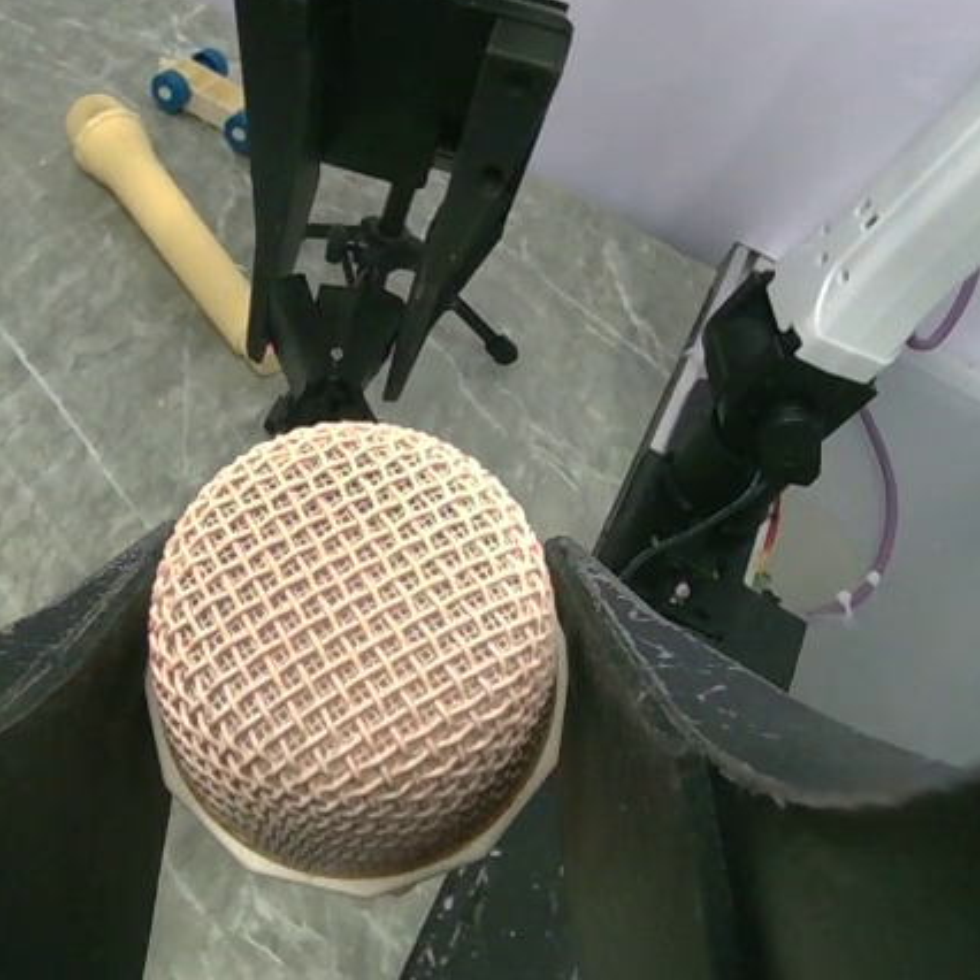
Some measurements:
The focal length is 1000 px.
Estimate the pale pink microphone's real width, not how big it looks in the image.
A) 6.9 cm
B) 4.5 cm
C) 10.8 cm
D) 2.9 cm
B
